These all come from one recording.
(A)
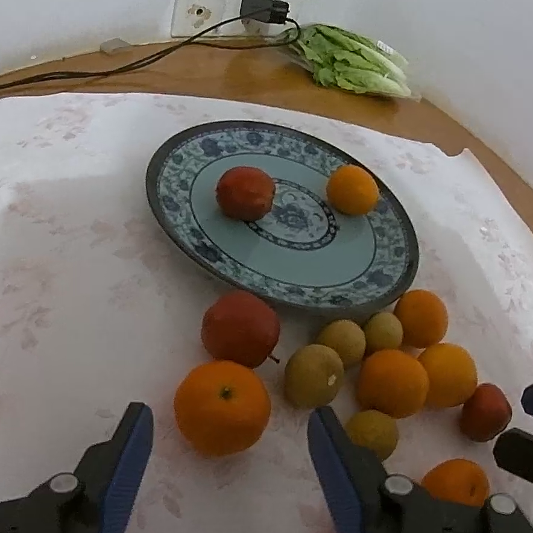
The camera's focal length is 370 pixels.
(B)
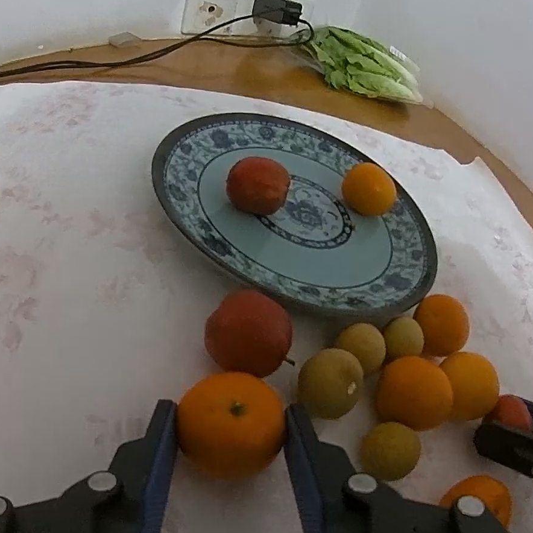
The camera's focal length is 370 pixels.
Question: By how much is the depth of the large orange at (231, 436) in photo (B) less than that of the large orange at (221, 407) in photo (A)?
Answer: 2.0 cm

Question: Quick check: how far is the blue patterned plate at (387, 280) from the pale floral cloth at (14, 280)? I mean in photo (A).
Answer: Approx. 20.4 cm

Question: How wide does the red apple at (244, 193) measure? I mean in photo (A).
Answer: Approx. 3.2 cm

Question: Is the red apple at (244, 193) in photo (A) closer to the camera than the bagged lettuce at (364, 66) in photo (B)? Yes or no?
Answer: Yes

